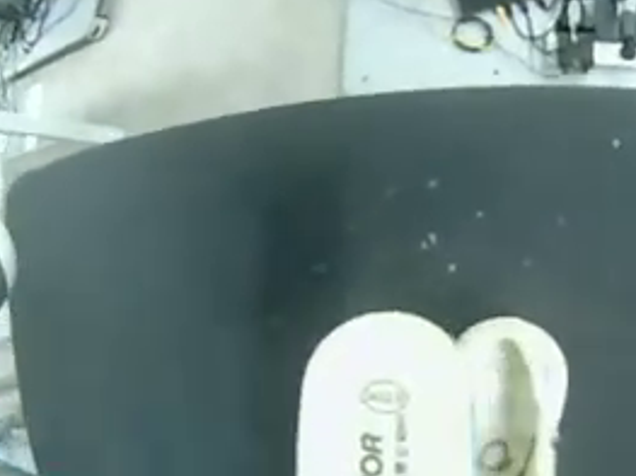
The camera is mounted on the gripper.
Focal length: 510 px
What is the distance between the camera and point [419, 341]? Tell me briefly.
Answer: Point [419, 341] has a depth from the camera of 17.2 cm.
Does point [567, 271] appear deeper in the image than point [322, 27]? (yes/no)
Answer: no
Am I right that point [71, 433] is closer to the camera than point [56, 148], or not? (yes/no)
Answer: yes
What's the camera's distance to point [383, 448]? Tell me briefly.
Answer: Along the camera's viewing axis, point [383, 448] is 16.9 cm out.
What depth would a depth sensor at the camera report for point [322, 88]? Tell me briefly.
Answer: In this image, the depth of point [322, 88] is roughly 119.9 cm.
